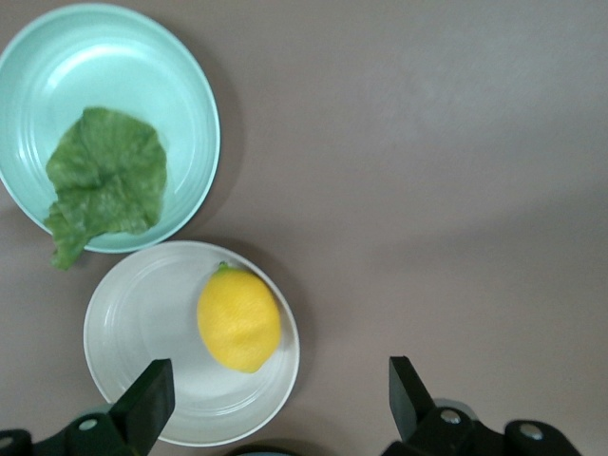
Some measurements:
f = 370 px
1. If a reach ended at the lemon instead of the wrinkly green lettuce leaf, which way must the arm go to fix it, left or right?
Left.
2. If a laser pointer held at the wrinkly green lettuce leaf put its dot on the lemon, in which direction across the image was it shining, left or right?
Right.
